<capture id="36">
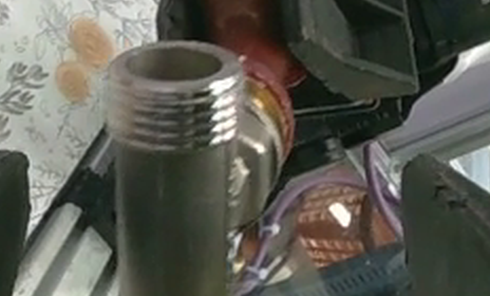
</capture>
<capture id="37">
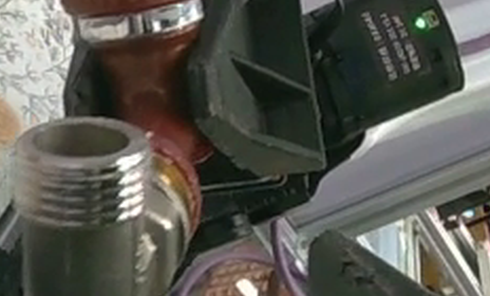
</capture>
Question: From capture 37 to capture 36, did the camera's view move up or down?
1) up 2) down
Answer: 2) down

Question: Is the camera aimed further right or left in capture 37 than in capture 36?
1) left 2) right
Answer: 2) right

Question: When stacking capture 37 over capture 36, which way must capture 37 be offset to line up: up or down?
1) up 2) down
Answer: 1) up

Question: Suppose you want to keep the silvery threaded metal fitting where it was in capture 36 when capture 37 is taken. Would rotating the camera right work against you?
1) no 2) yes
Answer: 2) yes

